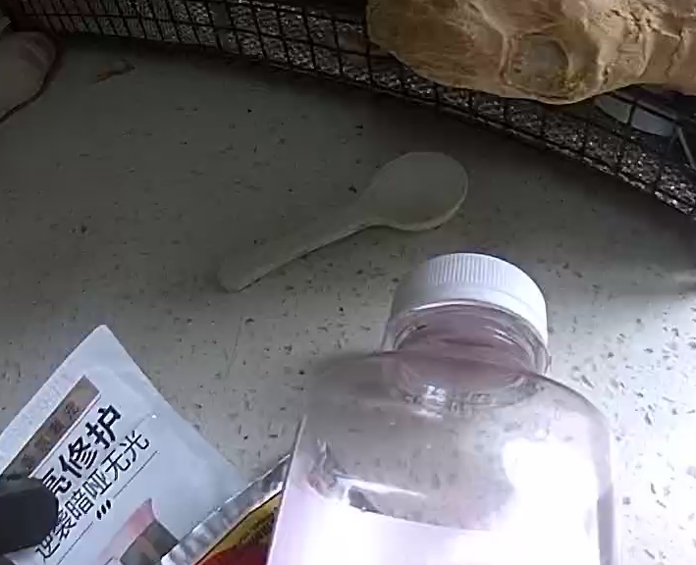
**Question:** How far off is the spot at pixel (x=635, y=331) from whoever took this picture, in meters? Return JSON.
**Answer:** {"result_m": 0.157}

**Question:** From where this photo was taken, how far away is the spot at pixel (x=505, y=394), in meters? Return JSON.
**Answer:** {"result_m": 0.123}

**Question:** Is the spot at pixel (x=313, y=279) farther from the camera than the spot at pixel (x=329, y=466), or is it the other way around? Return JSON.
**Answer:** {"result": "spot at pixel (x=313, y=279)"}

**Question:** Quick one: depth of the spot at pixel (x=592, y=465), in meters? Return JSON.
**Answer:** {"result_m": 0.112}

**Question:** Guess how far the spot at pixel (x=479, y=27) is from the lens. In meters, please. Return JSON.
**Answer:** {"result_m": 0.129}

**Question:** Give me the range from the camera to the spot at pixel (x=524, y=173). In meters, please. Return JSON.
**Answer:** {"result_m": 0.196}

